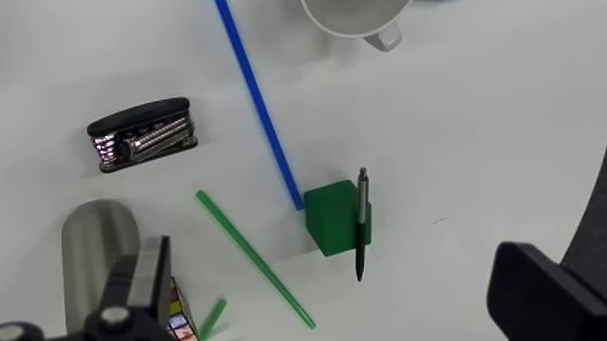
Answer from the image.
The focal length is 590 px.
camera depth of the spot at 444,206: 27 in.
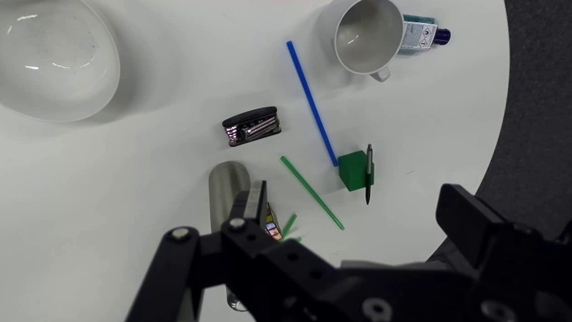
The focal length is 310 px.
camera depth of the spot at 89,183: 20 in.
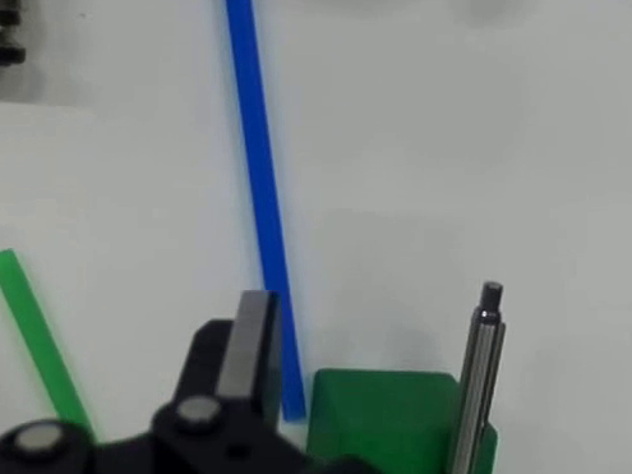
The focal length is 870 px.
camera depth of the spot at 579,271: 12 in.
